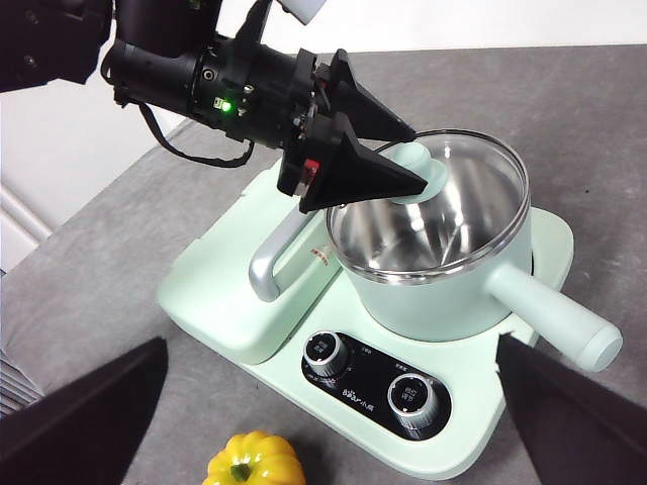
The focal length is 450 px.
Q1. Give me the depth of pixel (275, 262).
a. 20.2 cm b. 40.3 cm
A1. b

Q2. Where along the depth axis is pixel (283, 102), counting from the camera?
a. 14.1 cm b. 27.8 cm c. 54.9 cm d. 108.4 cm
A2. b

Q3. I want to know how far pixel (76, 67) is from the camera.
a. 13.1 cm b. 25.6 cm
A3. b

